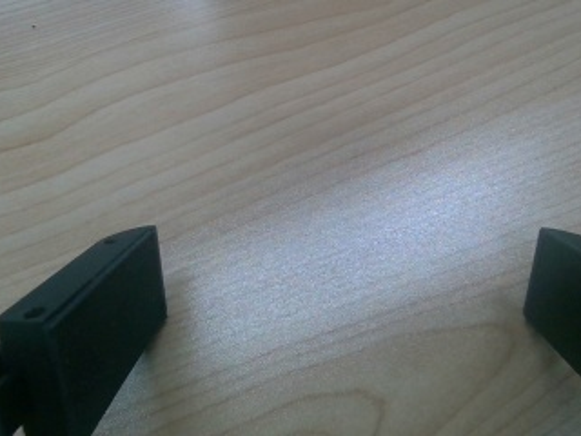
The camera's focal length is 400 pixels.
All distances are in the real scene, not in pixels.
Q: Distance between the point at (x=452, y=62) and the point at (x=571, y=338) please
Reply in plain English.
A: Straight-line distance, the point at (x=452, y=62) to the point at (x=571, y=338): 4.1 inches.
Q: Am I right that the point at (x=88, y=26) is closer to the camera than the point at (x=307, y=146), or not?
A: no
Q: Can you estimate how far the point at (x=29, y=173) is from the point at (x=88, y=26)? Reply in plain English.
A: The straight-line distance between the point at (x=88, y=26) and the point at (x=29, y=173) is 2.6 inches.
Q: Work out how far the point at (x=452, y=62) is from the camera's viewpoint. Reply in plain English.
A: Along the camera's viewing axis, the point at (x=452, y=62) is 5.5 inches out.
Q: Check if the point at (x=571, y=338) is closer to camera than the point at (x=238, y=188).
A: yes
Q: How far does the point at (x=29, y=173) lie from the point of view of this shot? Reply in plain English.
A: The range from the camera to the point at (x=29, y=173) is 4.9 inches.
Q: Give me the range from the camera to the point at (x=518, y=227). Reply in plain English.
A: Along the camera's viewing axis, the point at (x=518, y=227) is 4.3 inches out.
